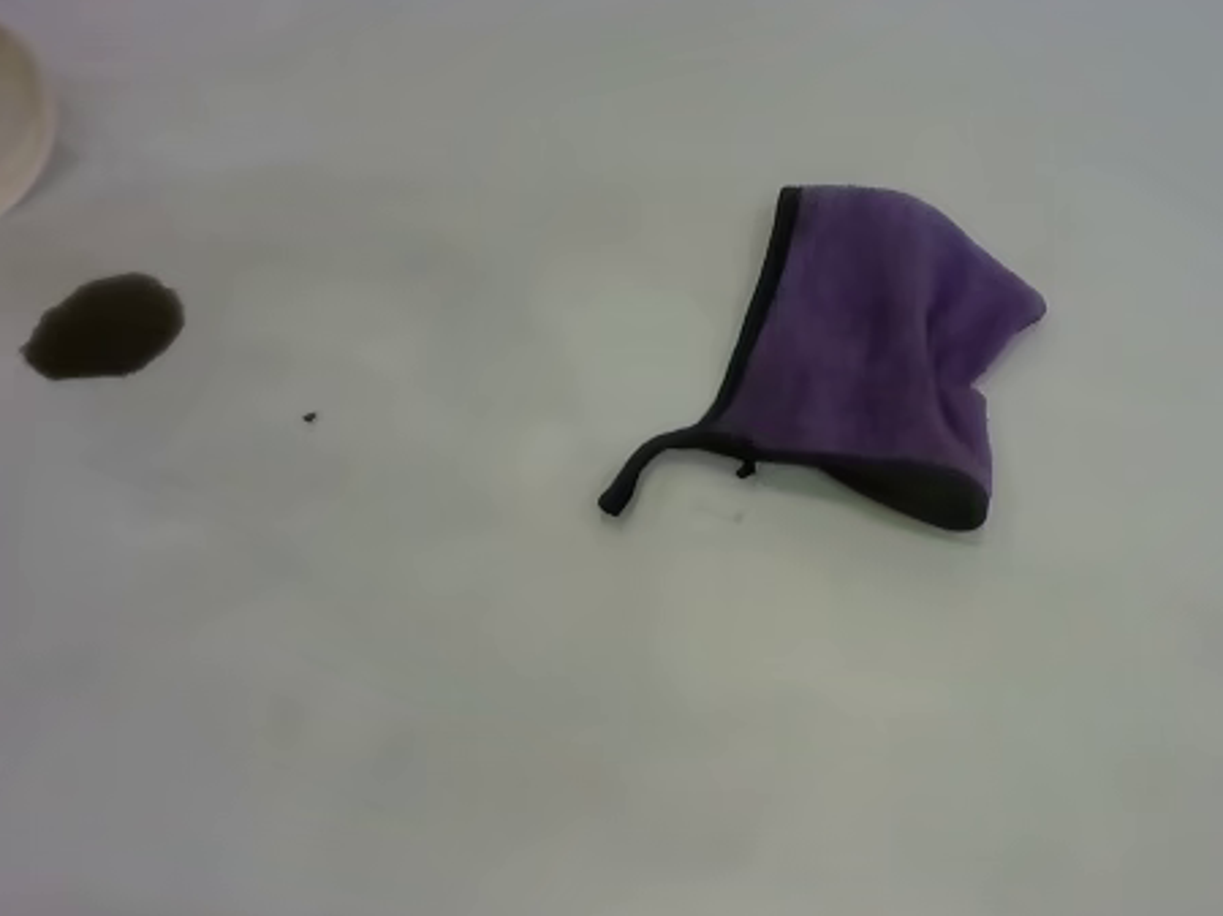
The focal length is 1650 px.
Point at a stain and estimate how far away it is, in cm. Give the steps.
Location: (118, 322)
Opposite edges: (44, 376), (165, 288)
Span in the image = sqrt((165 - 44)**2 + (376 - 288)**2) = 150 px
Real span ~ 5.2 cm
Depth = focal length * real span / span in the image = 1650 * 5.2 / 150 = 57.2 cm
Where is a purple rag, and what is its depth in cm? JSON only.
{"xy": [879, 316], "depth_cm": 57.6}
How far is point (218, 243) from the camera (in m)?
0.60
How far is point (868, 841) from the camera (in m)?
0.50
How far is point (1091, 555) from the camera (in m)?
0.56
